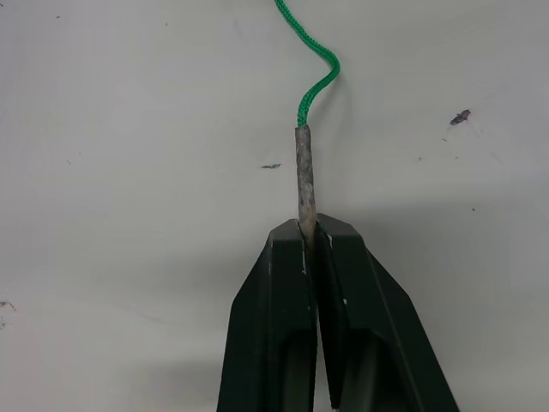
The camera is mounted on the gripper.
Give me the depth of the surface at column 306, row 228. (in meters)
About 0.093 meters

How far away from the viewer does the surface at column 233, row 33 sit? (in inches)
About 4.6 inches

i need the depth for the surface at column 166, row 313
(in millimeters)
About 99 millimeters

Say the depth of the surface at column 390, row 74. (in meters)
About 0.109 meters

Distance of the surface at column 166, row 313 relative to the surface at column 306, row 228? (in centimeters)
About 4.8 centimeters

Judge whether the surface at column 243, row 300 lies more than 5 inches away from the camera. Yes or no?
No

